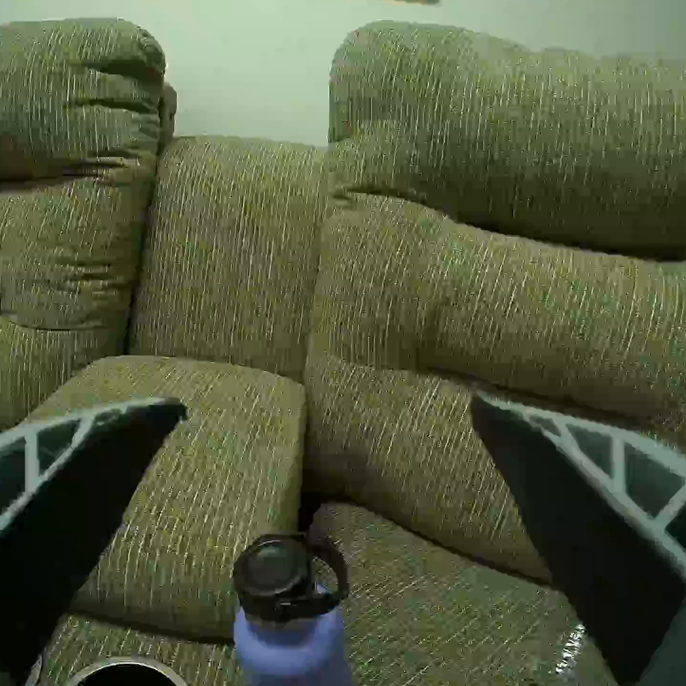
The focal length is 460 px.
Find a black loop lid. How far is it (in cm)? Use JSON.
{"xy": [275, 586], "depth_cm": 24.8}
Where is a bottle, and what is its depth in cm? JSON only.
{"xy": [288, 622], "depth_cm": 25.4}
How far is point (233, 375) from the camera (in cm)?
62.2
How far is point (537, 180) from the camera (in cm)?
53.6
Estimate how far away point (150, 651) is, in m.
0.33
